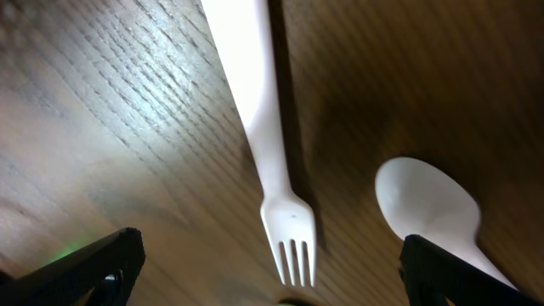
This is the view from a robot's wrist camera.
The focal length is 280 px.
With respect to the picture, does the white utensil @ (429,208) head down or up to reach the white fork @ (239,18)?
up

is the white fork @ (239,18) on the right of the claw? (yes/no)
no

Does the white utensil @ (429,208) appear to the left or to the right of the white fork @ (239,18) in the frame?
right

